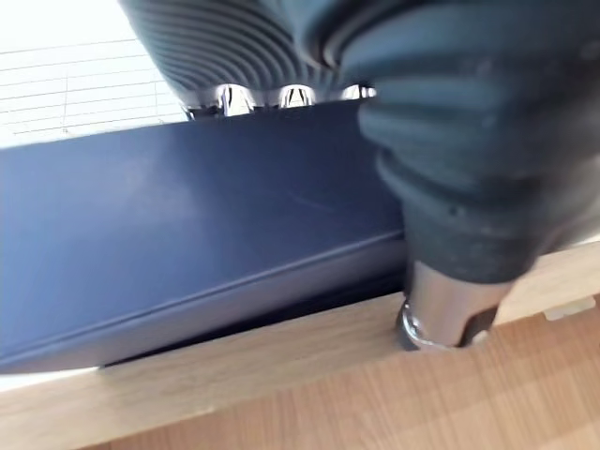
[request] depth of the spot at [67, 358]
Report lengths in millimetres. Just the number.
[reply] 74
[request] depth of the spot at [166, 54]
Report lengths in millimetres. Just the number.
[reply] 109
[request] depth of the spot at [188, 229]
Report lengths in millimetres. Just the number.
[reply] 86
